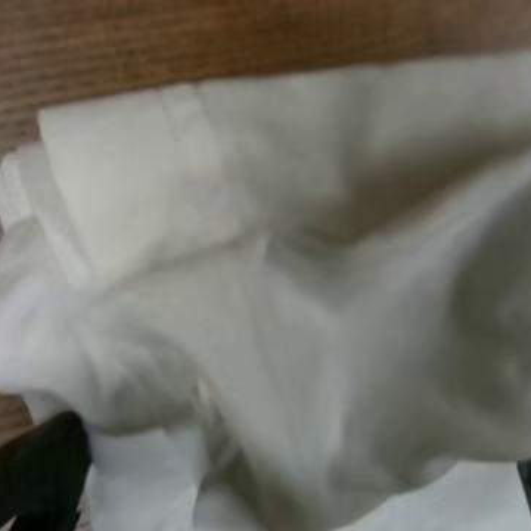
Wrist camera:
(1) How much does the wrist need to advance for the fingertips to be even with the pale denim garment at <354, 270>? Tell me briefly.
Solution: 0.018 metres or so.
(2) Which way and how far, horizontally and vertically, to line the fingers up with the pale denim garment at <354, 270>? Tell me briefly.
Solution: Just 0.011 metres right and 0.028 metres up.
